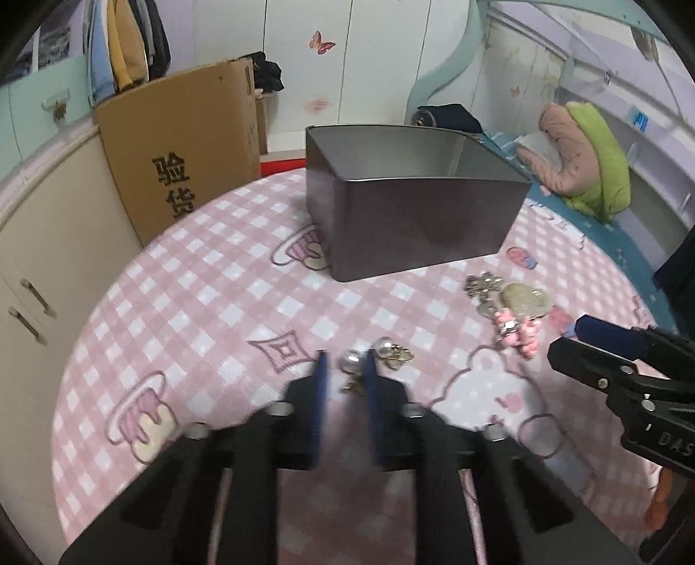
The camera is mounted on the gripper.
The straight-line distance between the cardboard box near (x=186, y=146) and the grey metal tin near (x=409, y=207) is 73.6cm.
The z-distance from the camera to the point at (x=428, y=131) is 20.0cm.
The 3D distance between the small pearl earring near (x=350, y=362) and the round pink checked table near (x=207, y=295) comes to 9.8cm.
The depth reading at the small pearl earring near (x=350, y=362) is 13.4cm.
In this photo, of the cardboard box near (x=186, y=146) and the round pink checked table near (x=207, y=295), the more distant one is the cardboard box.
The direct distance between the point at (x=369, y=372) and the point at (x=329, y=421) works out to 3.4cm.
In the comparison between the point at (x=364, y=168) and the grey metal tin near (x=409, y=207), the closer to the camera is the grey metal tin near (x=409, y=207).
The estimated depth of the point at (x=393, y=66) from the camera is 108.8cm.
